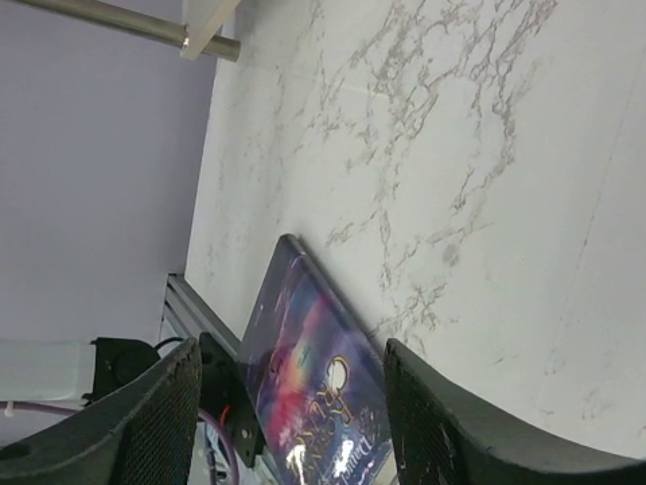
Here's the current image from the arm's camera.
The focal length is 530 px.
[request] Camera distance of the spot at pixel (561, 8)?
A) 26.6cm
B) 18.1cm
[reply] A)
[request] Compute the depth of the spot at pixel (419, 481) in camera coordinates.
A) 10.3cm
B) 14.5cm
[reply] A)
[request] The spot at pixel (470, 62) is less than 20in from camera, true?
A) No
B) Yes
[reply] B)
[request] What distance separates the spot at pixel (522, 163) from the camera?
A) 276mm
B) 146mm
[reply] A)
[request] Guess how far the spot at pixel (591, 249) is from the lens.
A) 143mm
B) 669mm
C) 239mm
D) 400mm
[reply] C)
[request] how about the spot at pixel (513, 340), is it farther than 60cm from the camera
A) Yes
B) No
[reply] B)
